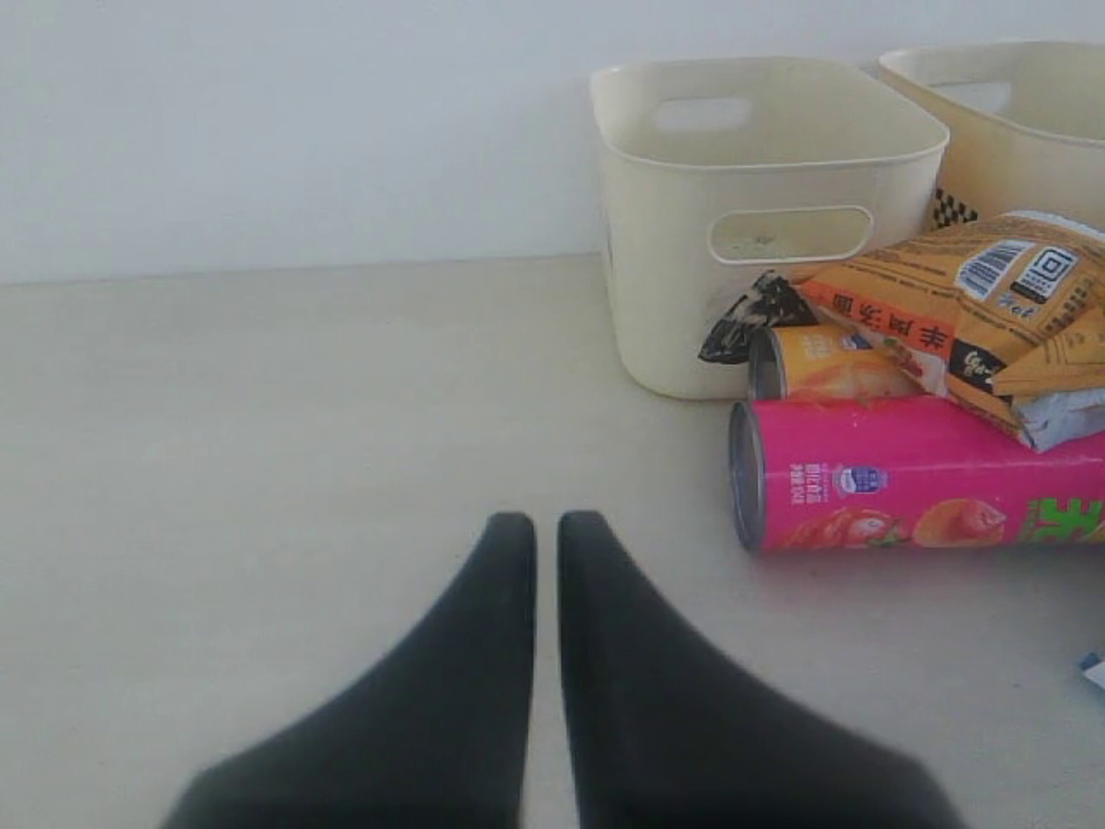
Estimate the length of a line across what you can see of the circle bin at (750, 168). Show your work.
Physical span: about 16.2 cm
Edges: (607, 238), (925, 211)
Apparent span = sqrt((925 - 607)^2 + (238 - 211)^2) = 319 px
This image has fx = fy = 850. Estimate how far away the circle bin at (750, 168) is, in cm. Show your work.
Depth = focal length * physical span / apparent span = 850 * 16.2 / 319 = 43.2 cm
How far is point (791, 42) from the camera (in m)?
0.609
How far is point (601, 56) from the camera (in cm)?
60.6
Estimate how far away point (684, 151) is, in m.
0.642
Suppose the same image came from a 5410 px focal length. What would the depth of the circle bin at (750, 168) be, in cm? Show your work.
Depth = focal length * physical span / apparent span = 5410 * 16.2 / 319 = 274.7 cm
